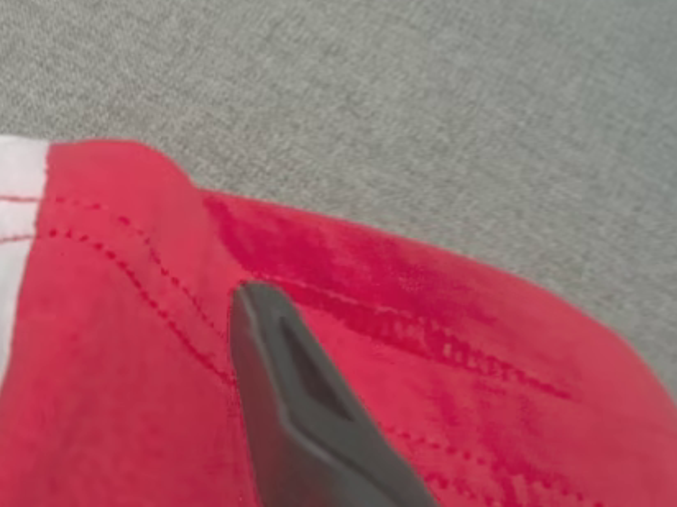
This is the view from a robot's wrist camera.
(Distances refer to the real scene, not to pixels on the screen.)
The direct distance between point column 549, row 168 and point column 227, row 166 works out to 59 millimetres.
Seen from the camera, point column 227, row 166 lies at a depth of 147 millimetres.
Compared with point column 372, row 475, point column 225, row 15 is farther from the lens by 81 millimetres.
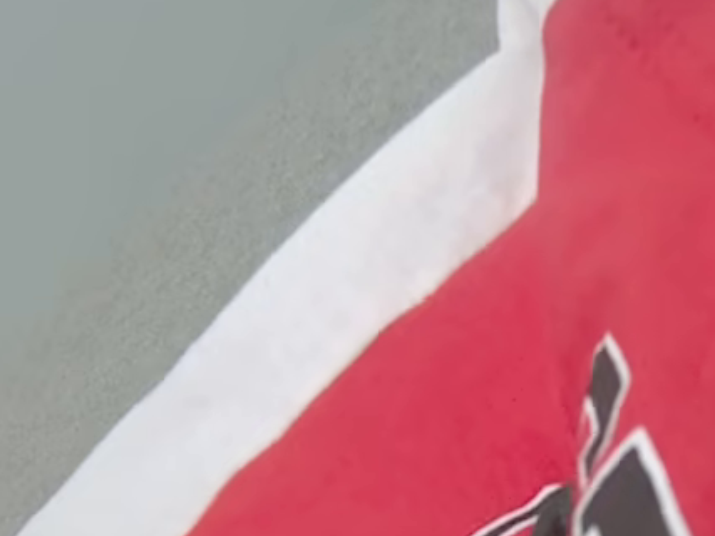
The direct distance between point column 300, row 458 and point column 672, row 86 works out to 82 millimetres.
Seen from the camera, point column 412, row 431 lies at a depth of 126 millimetres.
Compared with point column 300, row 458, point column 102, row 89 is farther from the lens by 468 millimetres.
